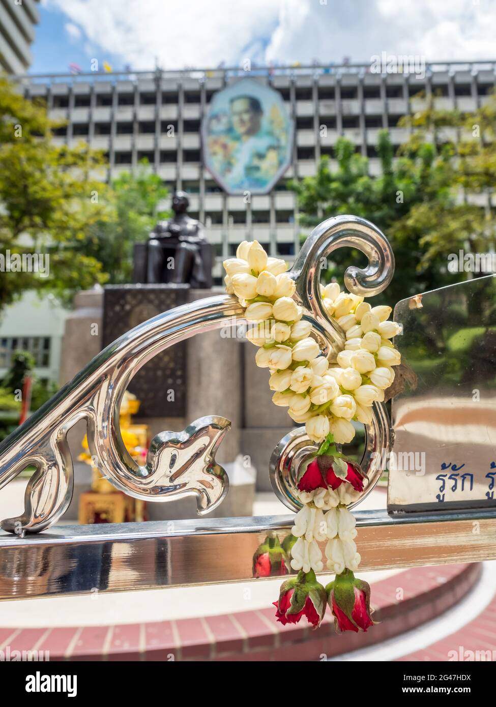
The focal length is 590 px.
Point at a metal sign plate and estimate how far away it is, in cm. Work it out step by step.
Pixel: (445, 400)
Edges: (436, 508), (456, 286)
Size in pixels = √((456 − 436)² + (508 − 286)²) = 223 px
True size ≈ 13.3 cm
Depth = focal length × true size ÷ size in pixels = 590 × 13.3 ÷ 223 = 35.2 cm
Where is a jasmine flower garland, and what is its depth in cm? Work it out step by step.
Pixel: (320, 418)
Edges: (283, 260), (342, 628)
Size in pixels = √((342 − 283)² + (628 − 260)²) = 373 px
True size ≈ 19.4 cm
Depth = focal length × true size ÷ size in pixels = 590 × 19.4 ÷ 373 = 30.7 cm
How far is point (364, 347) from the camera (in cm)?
32.2
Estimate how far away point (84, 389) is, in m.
0.319
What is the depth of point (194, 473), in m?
0.323
